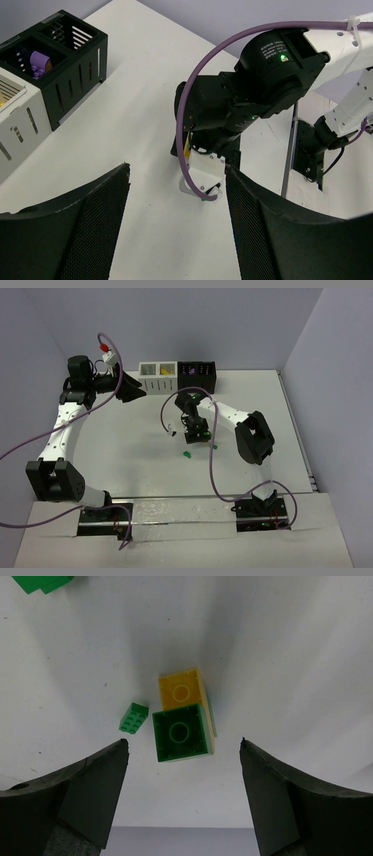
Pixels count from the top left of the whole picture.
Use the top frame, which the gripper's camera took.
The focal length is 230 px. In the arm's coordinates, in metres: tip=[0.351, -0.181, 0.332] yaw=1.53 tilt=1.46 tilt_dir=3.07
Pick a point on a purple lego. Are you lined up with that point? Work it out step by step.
Purple lego: at (39, 60)
Spot straight below the gripper: (131, 243)
Offset right in the image ≈ -0.222 m
Offset up in the image ≈ 0.289 m
Image right, in the arm's axes = (cos(yaw), sin(yaw)) = (cos(1.53), sin(1.53)) = (0.041, 0.999)
Image up, in the arm's axes = (-sin(yaw), cos(yaw)) = (-0.999, 0.041)
Move = offset right * image right + offset up * image up = -0.222 * (0.041, 0.999) + 0.289 * (-0.999, 0.041) = (-0.298, -0.210) m
Target = tip + move = (0.351, -0.181) + (-0.298, -0.210) = (0.053, -0.391) m
Length of the move = sqrt((-0.298)^2 + (-0.210)^2) = 0.365 m
Lined up (within 0.02 m)? 0.365 >= 0.02, so no
